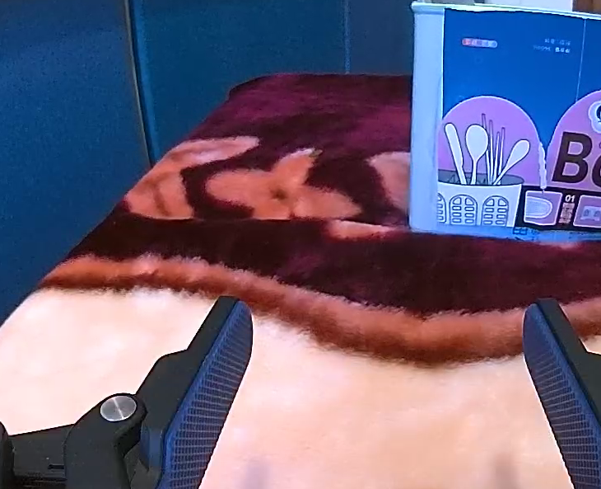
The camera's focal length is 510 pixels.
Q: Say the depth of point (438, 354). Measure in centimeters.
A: 18.4 centimeters
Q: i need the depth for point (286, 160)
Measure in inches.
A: 13.9 inches
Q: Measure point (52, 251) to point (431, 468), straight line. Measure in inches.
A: 23.5 inches
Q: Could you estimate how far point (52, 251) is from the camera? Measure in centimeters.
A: 61.3 centimeters
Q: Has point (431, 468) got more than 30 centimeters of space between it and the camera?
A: No
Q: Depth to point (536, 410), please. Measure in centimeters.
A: 15.5 centimeters
